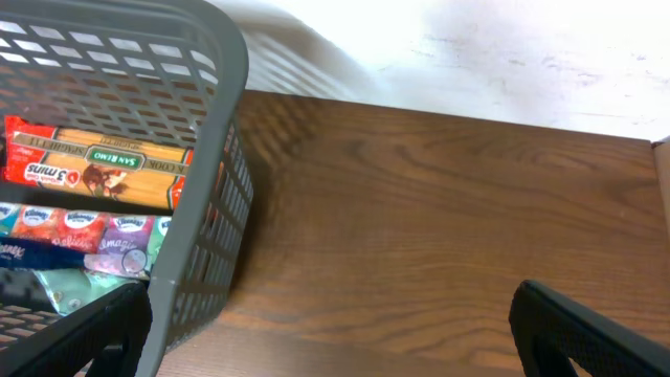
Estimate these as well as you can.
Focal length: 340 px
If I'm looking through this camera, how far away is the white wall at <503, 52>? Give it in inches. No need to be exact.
16 inches
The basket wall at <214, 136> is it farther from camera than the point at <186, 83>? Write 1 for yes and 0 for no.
0
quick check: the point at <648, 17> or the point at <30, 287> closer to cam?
the point at <648, 17>
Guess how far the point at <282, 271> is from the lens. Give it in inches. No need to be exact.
18 inches
